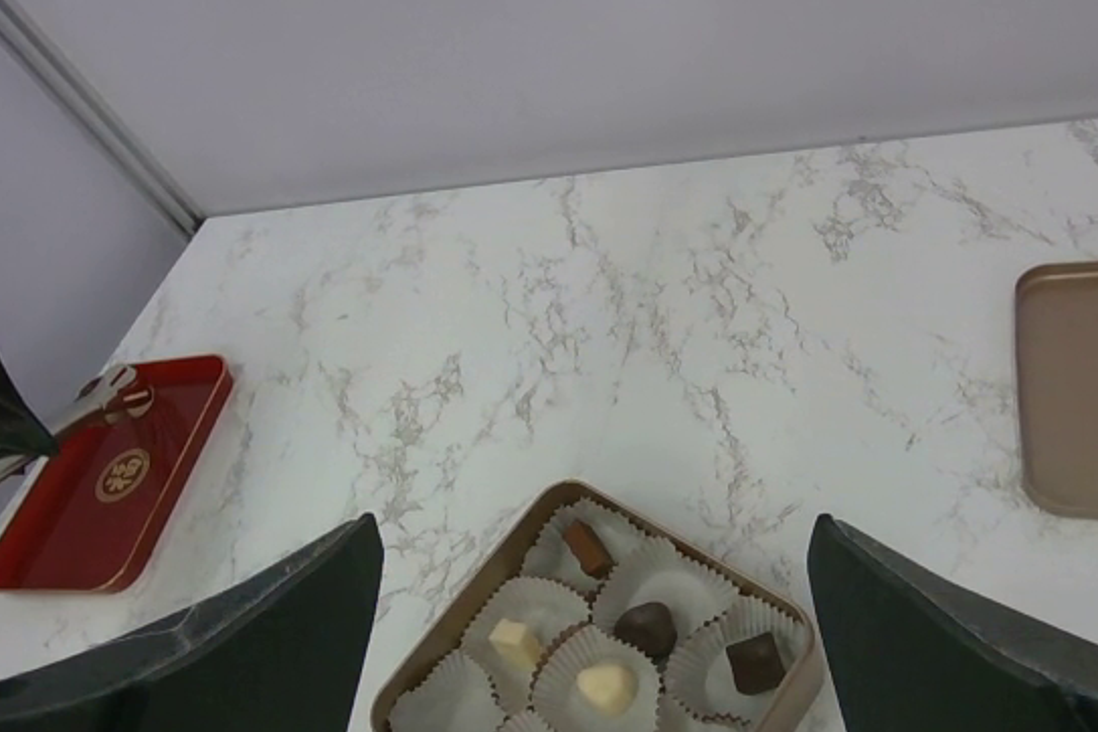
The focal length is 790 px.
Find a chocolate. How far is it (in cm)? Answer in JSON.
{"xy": [605, 686], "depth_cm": 43.7}
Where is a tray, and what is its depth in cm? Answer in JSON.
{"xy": [61, 532], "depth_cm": 68.4}
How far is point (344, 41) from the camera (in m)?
0.718
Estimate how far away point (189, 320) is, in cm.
81.9
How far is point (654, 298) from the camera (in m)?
0.627
